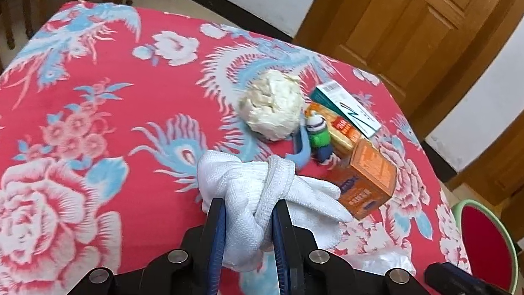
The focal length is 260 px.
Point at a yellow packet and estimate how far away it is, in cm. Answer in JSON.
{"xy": [341, 132], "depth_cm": 26.0}
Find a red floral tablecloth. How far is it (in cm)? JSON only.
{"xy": [155, 187], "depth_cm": 17.5}
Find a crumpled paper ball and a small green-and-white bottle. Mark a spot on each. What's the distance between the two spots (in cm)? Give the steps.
Crumpled paper ball: at (271, 109), depth ≈ 22.2 cm
Small green-and-white bottle: at (318, 139), depth ≈ 23.9 cm
Difference in the image plane ≈ 5.2 cm
Depth difference = 23.9 - 22.2 = 1.7 cm
Distance = sqrt(difference in the image plane^2 + depth difference^2) = sqrt(5.2^2 + 1.7^2) = 5.5 cm
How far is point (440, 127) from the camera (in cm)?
121.4
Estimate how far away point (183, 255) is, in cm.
7.5
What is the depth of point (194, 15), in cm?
152.5
